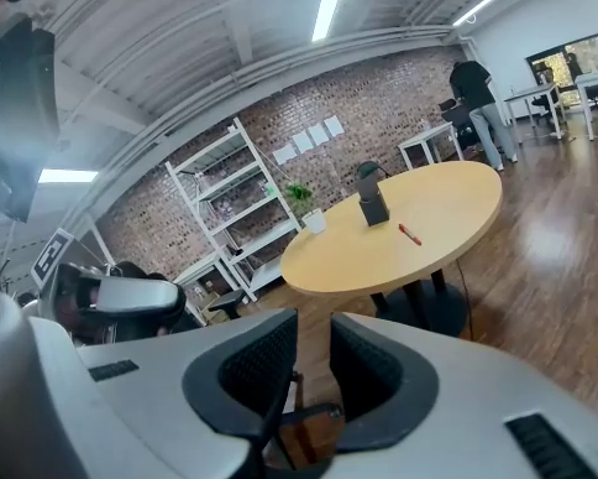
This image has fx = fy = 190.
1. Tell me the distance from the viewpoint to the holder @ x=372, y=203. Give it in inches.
About 23.0 inches.
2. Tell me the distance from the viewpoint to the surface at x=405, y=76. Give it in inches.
About 84.8 inches.
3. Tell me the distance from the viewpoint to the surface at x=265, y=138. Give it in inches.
About 91.7 inches.
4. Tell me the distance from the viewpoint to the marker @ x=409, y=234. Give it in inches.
About 17.1 inches.
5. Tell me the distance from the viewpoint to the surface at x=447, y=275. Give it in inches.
About 39.1 inches.
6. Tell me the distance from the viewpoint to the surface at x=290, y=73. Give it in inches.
About 81.7 inches.
